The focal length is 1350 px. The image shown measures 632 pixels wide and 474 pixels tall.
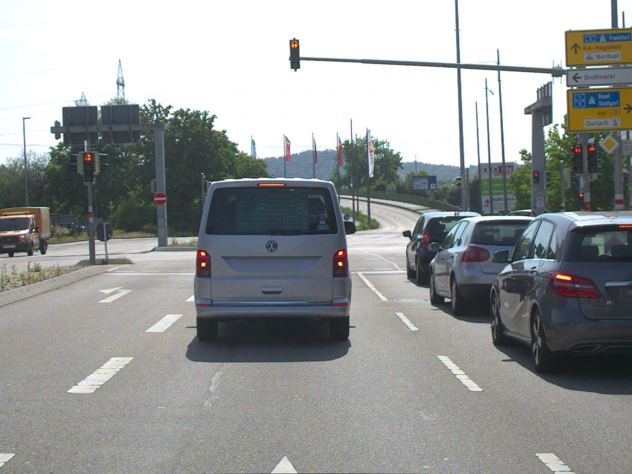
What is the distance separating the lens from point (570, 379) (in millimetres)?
12443

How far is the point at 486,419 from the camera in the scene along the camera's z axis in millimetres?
10147

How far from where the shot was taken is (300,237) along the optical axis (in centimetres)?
1564

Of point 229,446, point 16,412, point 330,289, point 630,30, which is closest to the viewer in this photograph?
point 229,446

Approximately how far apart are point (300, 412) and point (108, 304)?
1312 centimetres

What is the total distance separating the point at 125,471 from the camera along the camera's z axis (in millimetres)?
8013

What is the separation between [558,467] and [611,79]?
101 ft

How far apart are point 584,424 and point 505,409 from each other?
879 mm

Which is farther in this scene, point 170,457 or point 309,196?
point 309,196

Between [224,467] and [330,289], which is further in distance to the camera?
[330,289]

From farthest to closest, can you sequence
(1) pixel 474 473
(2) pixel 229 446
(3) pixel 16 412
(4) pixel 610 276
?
(4) pixel 610 276
(3) pixel 16 412
(2) pixel 229 446
(1) pixel 474 473

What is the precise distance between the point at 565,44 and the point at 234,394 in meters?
28.1

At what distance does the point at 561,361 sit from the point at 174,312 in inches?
370

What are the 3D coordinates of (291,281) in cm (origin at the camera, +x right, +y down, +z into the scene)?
(-28, 52, 1562)

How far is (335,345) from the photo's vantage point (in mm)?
16009

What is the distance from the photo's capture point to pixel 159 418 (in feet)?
34.0

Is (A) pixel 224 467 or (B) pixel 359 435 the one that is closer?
(A) pixel 224 467

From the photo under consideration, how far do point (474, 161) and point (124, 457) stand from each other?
5719 centimetres

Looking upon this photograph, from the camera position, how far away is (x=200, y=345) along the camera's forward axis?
15992mm

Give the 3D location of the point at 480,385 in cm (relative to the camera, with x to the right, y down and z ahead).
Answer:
(148, 133, 1217)

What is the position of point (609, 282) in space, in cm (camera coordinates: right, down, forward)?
(272, 42, 1254)

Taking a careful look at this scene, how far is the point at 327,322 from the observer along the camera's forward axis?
52.3 ft

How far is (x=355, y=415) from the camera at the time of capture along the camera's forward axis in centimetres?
1034
